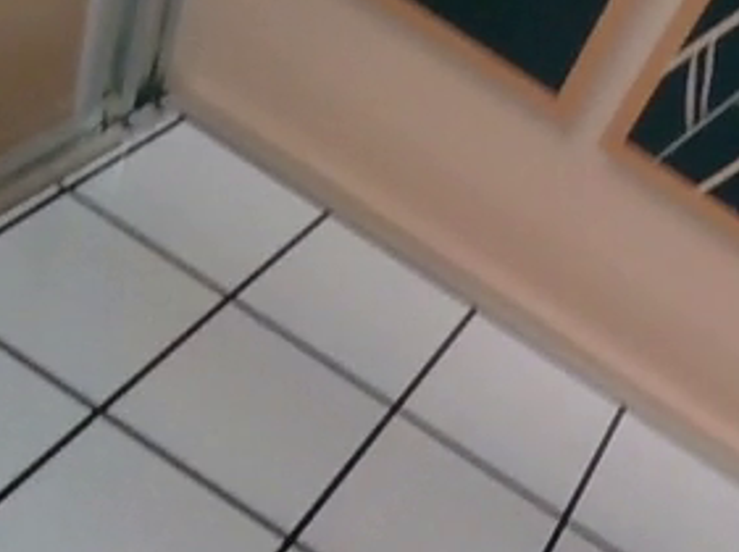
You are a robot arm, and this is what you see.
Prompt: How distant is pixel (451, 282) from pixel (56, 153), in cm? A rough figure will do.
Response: 22 cm

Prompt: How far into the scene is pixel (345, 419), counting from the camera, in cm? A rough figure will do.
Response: 50 cm

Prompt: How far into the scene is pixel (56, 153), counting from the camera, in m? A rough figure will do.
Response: 0.58 m

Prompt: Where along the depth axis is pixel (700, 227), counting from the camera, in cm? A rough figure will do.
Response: 54 cm

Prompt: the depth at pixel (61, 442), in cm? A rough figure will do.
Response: 44 cm

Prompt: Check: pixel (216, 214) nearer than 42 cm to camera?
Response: no

